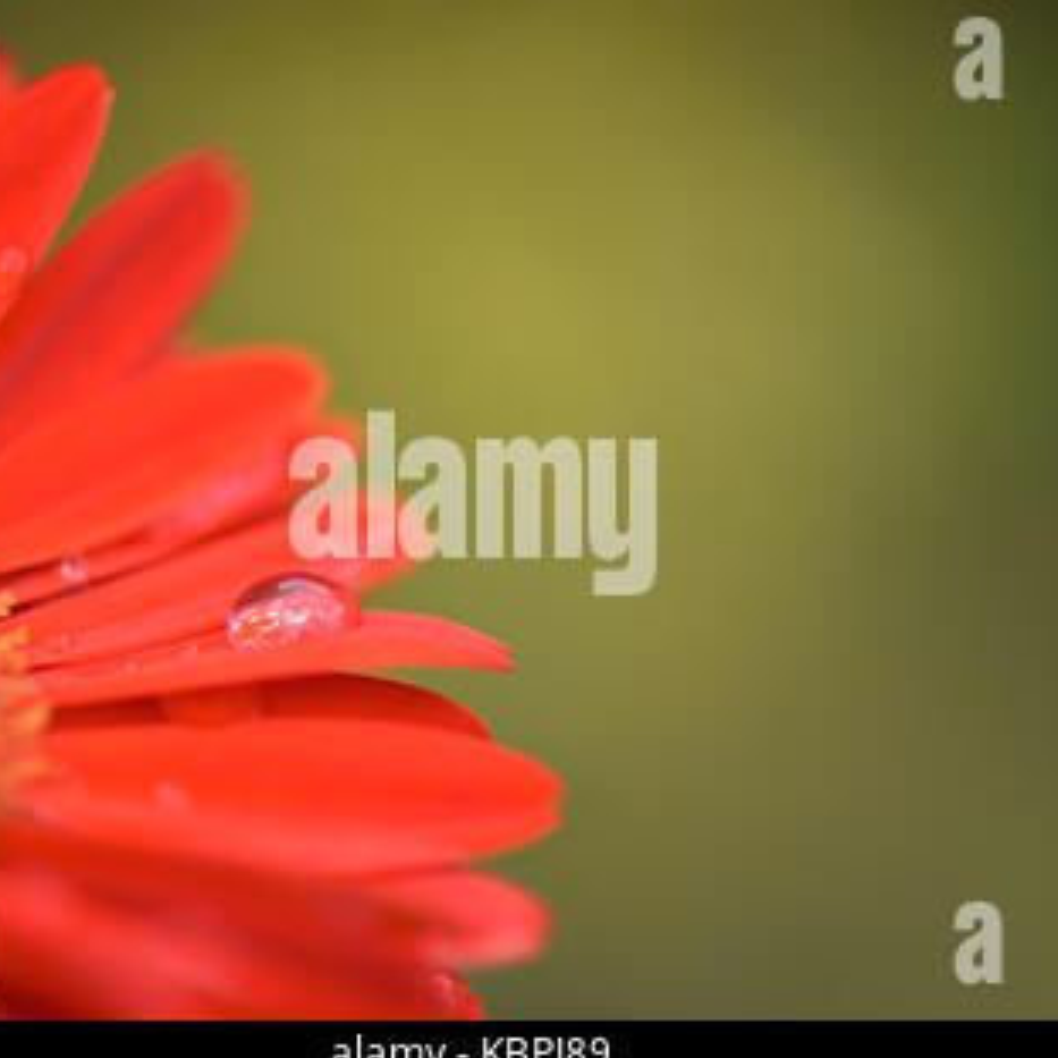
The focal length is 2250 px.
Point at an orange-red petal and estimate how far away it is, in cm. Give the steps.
Position in the image: (294, 790)
Edge pixels: (28, 790), (552, 804)
Apparent size = √((552 − 28)² + (804 − 790)²) = 524 px
Physical size ≈ 2.3 cm
Distance = focal length × physical size / apparent size = 2250 × 2.3 / 524 = 9.9 cm
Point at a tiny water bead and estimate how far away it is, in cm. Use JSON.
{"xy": [290, 614], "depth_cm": 10.7}
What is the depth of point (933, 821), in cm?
13.7
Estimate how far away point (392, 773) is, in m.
0.098
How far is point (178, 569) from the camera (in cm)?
11.1
